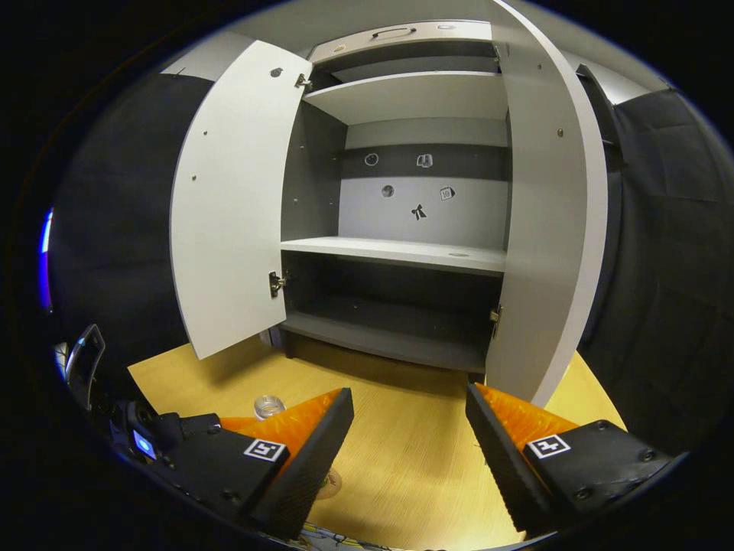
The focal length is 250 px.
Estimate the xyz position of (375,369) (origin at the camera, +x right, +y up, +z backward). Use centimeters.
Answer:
(1.4, -25.8, -55.4)

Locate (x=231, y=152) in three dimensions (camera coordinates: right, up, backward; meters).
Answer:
(-0.258, 0.250, -0.343)

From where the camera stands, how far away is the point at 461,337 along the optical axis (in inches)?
20.01

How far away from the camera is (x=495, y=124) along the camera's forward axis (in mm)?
463

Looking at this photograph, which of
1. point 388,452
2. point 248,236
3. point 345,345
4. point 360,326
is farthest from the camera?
point 360,326

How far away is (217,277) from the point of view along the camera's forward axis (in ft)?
1.277

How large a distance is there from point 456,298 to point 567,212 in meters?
0.538

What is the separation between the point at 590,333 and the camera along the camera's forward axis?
0.665 m

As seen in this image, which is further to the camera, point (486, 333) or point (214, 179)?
point (486, 333)

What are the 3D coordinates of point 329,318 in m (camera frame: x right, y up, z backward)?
(-0.096, -0.123, -0.605)

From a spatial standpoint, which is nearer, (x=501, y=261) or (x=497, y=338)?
(x=497, y=338)

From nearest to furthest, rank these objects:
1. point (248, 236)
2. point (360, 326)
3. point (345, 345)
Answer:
point (248, 236) → point (345, 345) → point (360, 326)

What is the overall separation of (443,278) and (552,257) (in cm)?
49.4

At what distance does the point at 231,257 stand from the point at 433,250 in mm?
393

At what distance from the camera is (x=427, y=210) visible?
597 millimetres

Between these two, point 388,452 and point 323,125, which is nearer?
point 388,452

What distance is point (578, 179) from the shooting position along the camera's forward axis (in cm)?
9.3

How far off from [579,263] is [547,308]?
0.056 m

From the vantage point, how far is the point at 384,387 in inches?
19.16

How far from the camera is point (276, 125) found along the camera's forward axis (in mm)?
406

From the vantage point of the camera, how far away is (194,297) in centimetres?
34.8

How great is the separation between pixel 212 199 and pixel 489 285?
2.170 ft

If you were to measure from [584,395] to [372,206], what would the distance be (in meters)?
0.778
